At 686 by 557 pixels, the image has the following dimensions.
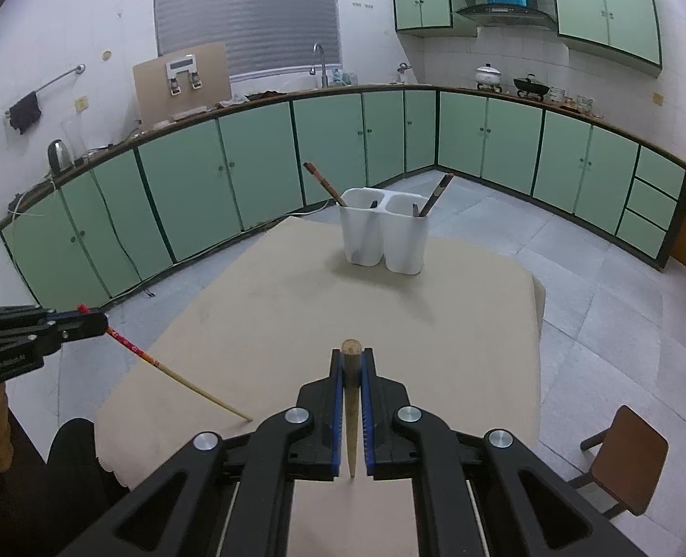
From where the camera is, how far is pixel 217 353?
403mm

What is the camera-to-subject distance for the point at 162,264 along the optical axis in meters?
1.407

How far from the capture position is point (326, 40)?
1798mm

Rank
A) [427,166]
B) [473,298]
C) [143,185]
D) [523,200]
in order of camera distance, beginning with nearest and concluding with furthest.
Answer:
1. [473,298]
2. [143,185]
3. [523,200]
4. [427,166]

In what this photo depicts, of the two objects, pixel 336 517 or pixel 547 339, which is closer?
pixel 336 517

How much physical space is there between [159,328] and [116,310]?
427 millimetres

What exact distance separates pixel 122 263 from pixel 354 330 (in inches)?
56.90

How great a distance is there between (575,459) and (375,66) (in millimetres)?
2983

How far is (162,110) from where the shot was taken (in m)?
1.188

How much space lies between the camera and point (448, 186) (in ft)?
7.065

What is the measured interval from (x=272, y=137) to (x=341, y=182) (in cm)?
59.2

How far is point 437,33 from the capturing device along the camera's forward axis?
198.2 centimetres

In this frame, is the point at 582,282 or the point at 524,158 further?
the point at 524,158

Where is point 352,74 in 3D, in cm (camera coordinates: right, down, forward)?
(7.2, -173.7, 208.1)

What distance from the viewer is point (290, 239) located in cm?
64.1

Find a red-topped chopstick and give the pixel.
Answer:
(178, 378)

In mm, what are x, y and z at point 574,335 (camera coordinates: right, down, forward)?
(956, 235, 928)

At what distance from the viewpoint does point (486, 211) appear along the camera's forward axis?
179.5 centimetres
